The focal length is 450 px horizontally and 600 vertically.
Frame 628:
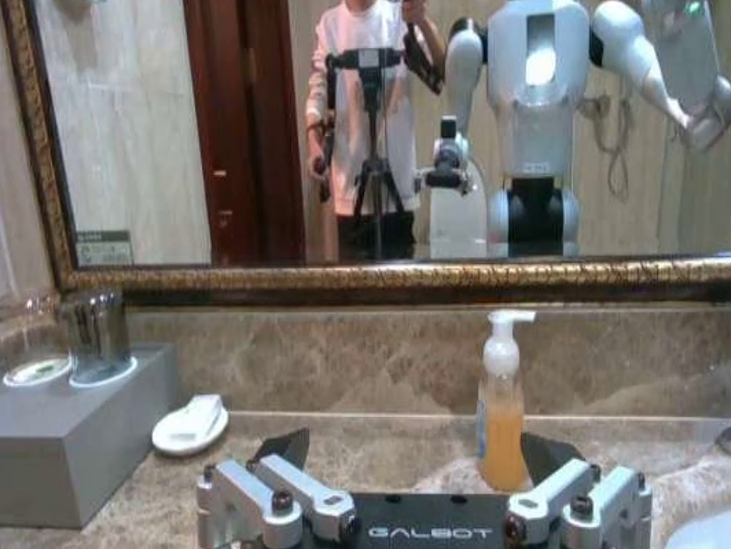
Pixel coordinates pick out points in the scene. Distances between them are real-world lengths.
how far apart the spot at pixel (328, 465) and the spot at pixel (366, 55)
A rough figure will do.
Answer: 123 centimeters
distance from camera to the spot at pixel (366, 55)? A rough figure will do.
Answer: 154 centimeters
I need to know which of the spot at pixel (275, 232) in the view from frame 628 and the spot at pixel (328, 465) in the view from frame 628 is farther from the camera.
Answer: the spot at pixel (275, 232) in the view from frame 628
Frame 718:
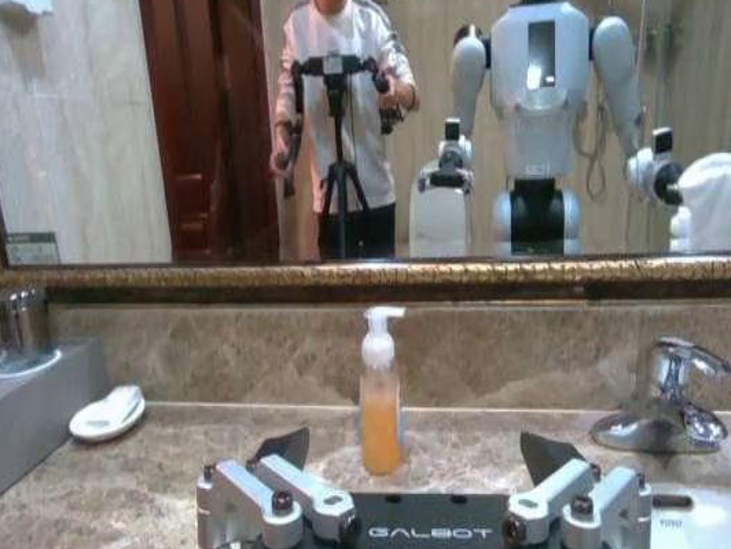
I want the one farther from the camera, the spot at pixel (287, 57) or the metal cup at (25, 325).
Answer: the spot at pixel (287, 57)
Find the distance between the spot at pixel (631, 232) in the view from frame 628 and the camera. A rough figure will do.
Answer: 257 centimeters
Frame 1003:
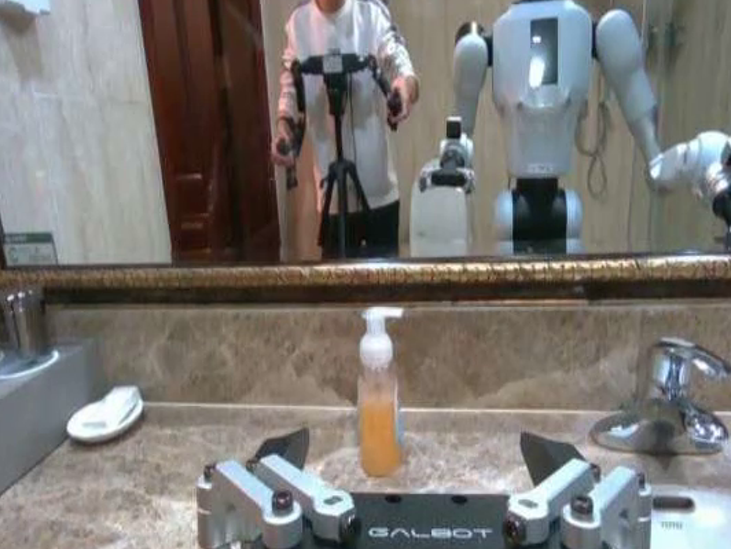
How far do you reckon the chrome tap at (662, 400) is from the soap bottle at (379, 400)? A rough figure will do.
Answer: 34 centimeters
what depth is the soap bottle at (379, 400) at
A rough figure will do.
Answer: 54 centimeters
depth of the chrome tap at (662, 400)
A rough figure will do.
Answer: 50 centimeters
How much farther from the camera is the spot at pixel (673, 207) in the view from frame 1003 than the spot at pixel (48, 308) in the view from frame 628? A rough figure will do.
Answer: 173 centimeters
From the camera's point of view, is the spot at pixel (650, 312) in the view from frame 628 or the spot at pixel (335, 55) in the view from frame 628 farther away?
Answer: the spot at pixel (335, 55) in the view from frame 628
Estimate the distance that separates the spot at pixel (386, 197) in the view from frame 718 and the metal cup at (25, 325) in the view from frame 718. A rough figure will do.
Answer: 121 centimeters
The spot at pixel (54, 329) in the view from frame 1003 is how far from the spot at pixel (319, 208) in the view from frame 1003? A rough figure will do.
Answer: 110 centimeters
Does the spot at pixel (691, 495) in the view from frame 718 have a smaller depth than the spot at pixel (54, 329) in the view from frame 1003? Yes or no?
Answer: yes
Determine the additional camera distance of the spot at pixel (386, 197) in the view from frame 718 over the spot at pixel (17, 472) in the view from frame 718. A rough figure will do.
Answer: 110 centimeters
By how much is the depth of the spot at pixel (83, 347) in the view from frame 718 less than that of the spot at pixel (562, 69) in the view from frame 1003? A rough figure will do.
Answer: 47 centimeters
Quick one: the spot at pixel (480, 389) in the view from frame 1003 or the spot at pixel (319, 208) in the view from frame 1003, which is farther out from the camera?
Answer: the spot at pixel (319, 208) in the view from frame 1003
